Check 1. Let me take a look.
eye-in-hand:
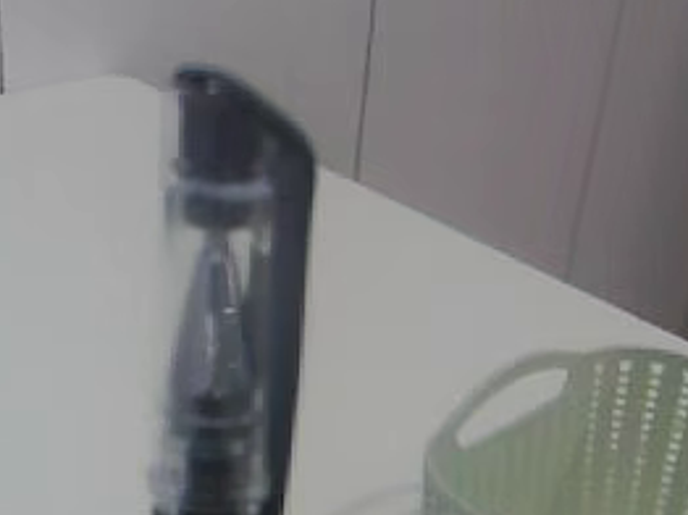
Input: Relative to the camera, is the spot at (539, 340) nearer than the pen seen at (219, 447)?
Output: No.
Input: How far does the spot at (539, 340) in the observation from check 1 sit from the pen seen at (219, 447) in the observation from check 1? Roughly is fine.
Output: Around 63 cm.
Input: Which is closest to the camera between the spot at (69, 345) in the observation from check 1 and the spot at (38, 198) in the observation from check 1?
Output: The spot at (69, 345) in the observation from check 1.
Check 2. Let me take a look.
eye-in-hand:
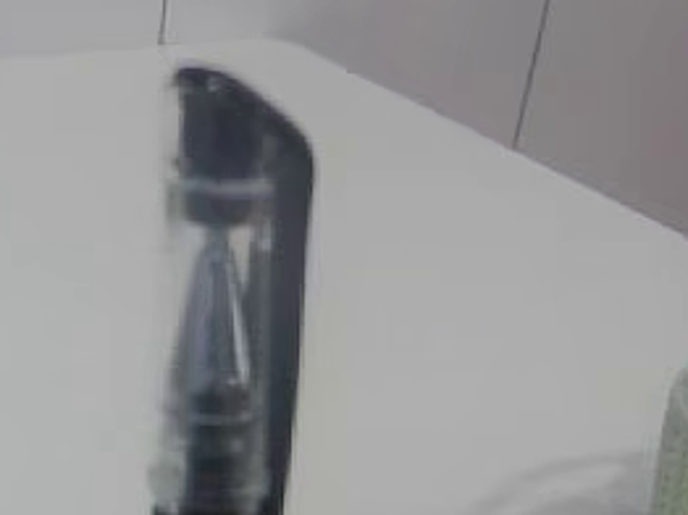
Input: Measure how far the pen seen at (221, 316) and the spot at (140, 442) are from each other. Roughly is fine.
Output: Around 40 cm.
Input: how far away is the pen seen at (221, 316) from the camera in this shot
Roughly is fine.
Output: Around 11 cm.
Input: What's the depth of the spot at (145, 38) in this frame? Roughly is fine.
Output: Around 96 cm.
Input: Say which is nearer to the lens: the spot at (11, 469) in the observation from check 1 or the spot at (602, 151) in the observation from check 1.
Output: The spot at (11, 469) in the observation from check 1.
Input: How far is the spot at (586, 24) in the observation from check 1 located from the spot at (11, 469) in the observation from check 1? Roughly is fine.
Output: Around 106 cm.
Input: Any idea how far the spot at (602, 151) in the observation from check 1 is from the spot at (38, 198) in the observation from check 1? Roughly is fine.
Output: Around 94 cm.
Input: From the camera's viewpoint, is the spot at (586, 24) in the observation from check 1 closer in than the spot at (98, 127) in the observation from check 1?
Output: No.
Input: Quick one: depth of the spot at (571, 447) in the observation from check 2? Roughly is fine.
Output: Around 54 cm.
